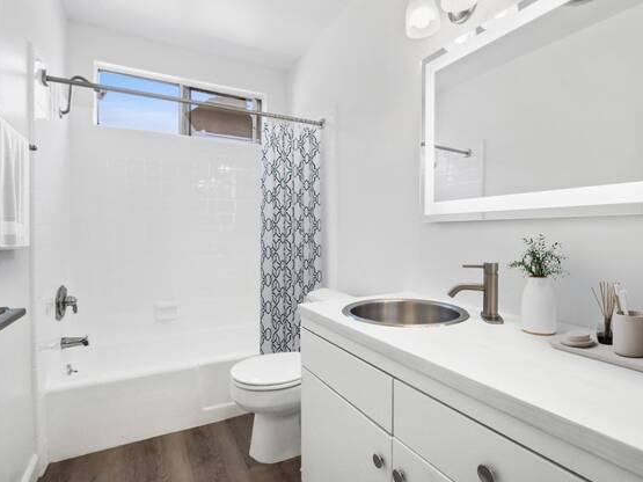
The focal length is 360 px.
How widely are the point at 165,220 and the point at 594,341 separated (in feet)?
9.23

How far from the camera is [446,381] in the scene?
786 millimetres

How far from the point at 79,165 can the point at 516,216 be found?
2.81 m

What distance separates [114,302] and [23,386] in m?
1.16

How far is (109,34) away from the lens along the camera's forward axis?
2703 millimetres

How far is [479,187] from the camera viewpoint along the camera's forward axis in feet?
4.60

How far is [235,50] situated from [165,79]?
24.1 inches

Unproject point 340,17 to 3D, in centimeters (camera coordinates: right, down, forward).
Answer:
(13, -148, 240)

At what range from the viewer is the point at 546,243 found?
1.15 meters

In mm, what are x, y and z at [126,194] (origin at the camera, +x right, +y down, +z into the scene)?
(-1462, -353, 2786)

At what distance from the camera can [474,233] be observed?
4.65 ft

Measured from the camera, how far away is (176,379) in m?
2.16

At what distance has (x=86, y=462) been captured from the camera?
1878mm

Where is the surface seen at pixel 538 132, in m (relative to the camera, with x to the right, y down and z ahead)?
(0.73, -0.36, 1.19)

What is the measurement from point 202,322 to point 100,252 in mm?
926

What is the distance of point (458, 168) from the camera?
1.50 m

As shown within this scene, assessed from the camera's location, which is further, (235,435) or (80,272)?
(80,272)

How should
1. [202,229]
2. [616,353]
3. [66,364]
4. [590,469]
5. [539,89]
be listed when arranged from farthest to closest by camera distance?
[202,229], [66,364], [539,89], [616,353], [590,469]

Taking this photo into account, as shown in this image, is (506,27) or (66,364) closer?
(506,27)

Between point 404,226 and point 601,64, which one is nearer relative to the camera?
point 601,64

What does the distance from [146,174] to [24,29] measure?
49.9 inches

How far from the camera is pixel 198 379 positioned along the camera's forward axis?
2.21 meters

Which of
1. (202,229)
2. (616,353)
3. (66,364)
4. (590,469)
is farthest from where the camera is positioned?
(202,229)
